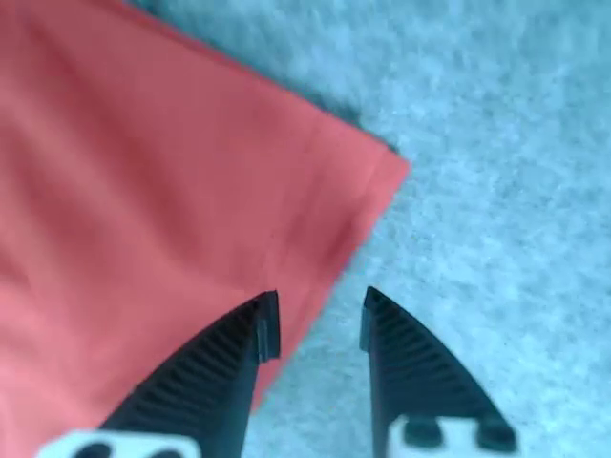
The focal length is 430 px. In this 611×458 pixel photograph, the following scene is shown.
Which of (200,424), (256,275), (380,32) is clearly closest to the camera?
(200,424)

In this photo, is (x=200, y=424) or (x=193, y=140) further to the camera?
(x=193, y=140)

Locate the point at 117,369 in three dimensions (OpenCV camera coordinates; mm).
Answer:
(-63, 47, 146)

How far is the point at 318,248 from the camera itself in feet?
0.43

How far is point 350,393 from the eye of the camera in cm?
15.6

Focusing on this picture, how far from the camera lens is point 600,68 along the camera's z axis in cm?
11.2

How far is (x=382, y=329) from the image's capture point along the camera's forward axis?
0.359 ft

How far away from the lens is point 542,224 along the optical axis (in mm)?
130

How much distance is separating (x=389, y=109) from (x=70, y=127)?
0.281ft

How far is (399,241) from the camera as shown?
0.433ft

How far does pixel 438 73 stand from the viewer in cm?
11.3

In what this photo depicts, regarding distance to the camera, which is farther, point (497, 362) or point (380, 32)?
point (497, 362)

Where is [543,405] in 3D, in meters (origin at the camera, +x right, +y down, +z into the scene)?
(0.089, 0.065, 0.160)

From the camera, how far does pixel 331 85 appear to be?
0.372 ft

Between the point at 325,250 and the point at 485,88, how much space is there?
0.207 ft

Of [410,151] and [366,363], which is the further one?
[366,363]

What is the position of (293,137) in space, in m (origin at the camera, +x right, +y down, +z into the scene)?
(-0.003, -0.025, 0.118)

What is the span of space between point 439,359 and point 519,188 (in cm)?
5.9

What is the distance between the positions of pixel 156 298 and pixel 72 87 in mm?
64

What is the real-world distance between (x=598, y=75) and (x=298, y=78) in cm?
7.9

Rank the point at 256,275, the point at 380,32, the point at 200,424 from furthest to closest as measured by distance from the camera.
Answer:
the point at 256,275 → the point at 380,32 → the point at 200,424

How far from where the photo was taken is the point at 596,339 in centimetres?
14.8

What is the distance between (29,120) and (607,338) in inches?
7.58
